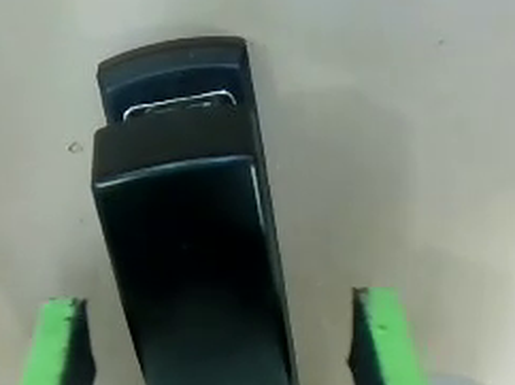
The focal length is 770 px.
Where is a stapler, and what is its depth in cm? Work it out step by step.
Position in the image: (198, 290)
Opposite edges: (121, 307), (283, 282)
Size in pixels = sqrt((283 - 121)^2 + (307 - 282)^2) = 164 px
Real size ≈ 2.8 cm
Depth = focal length * real size / size in pixels = 770 * 2.8 / 164 = 13.1 cm
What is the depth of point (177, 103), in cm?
15.3
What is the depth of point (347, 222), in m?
0.179
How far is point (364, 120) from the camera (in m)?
0.172
